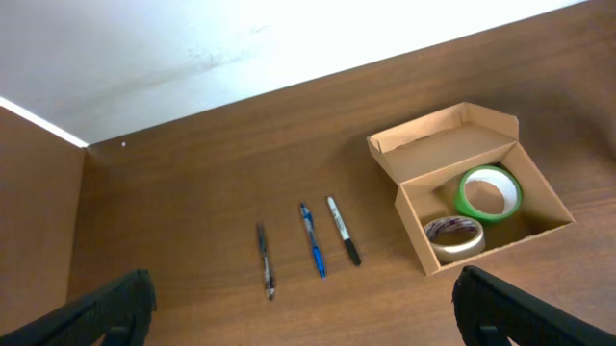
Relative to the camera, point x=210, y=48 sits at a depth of 59.6 centimeters.
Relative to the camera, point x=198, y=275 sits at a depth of 59.0 centimeters.
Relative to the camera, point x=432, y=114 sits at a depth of 58.3 centimeters.
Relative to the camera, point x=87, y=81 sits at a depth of 60.7 centimeters.
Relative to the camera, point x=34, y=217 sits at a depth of 59.9 centimeters.
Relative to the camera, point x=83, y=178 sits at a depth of 73.9 centimeters.
